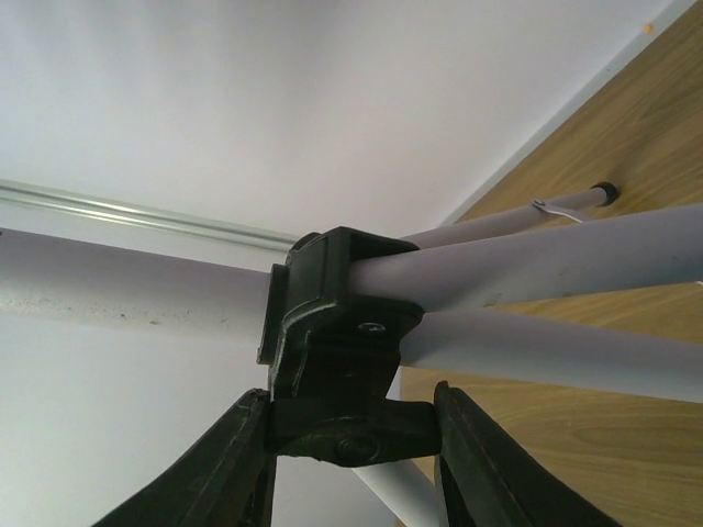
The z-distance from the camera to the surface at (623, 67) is 368 mm.
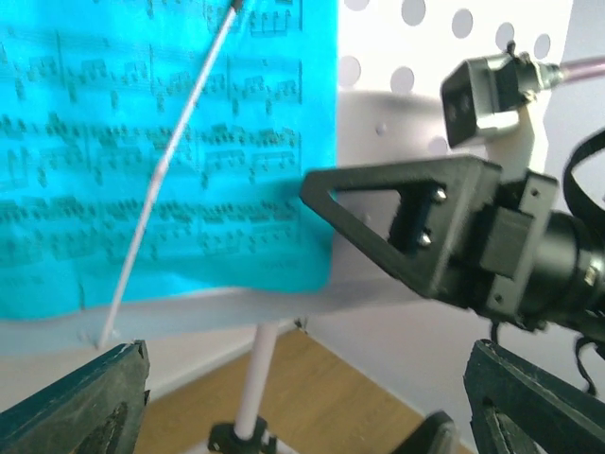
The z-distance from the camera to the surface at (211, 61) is 192 mm.
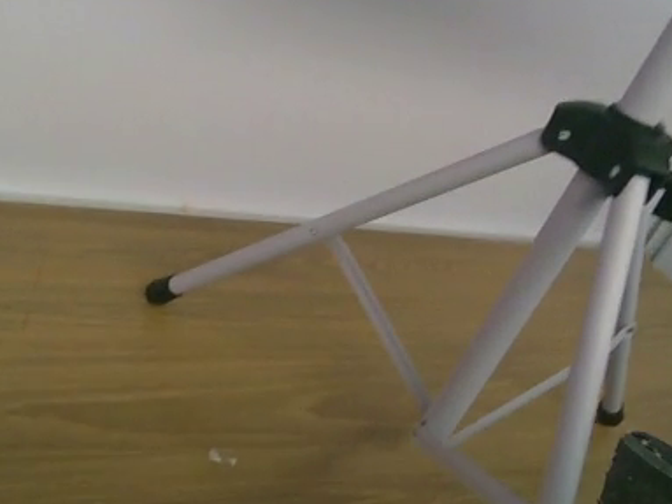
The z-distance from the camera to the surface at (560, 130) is 337 mm.
